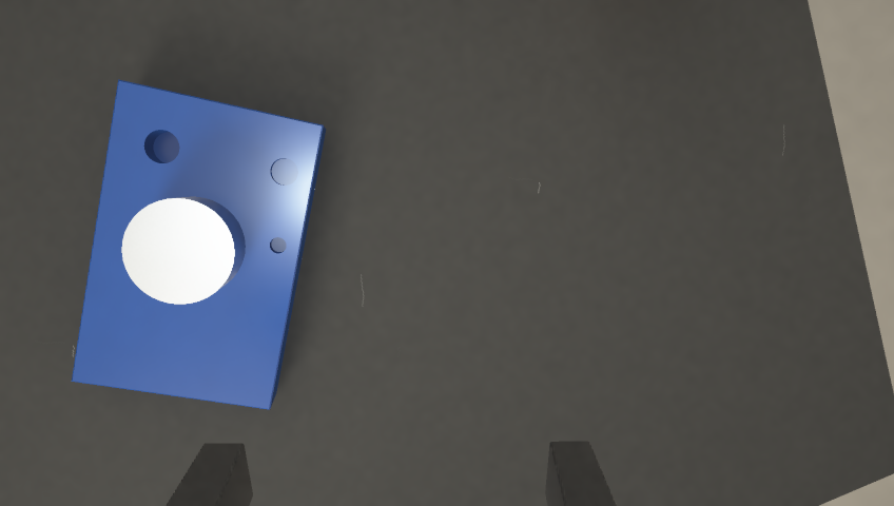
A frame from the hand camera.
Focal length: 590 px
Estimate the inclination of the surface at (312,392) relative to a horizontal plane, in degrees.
0°
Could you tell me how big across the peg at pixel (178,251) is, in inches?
1.5 in
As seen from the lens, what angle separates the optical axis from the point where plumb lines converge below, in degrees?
11°
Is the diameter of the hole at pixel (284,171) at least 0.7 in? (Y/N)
N
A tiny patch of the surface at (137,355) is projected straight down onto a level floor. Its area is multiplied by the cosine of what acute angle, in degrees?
0°
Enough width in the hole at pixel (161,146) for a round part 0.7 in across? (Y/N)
N
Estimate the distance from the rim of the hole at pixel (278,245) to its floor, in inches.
0.2 in
